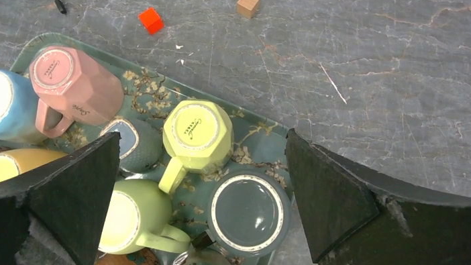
Q: If rows were numbered upward starting from the bottom edge, which of the green mug located at (136, 229) or the pink mug located at (79, 90) would be in a higher-numbered row?
A: the pink mug
Q: If this picture were projected onto a screen, which side would the green mug located at (136, 229) be on for the audience in front: right or left?
A: left
